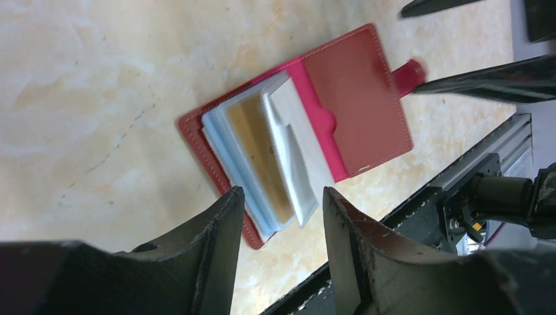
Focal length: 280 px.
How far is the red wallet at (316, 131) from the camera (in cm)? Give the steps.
Real span ~ 10.0 cm
Edge pixels: (284, 63), (339, 180)
Apparent span = sqrt((339 - 284)**2 + (180 - 63)**2) = 129 px
Distance from the camera = focal length * real span / apparent span = 280 * 10.0 / 129 = 21.7 cm
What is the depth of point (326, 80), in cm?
20.6
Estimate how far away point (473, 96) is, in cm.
19.6
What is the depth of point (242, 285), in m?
0.198
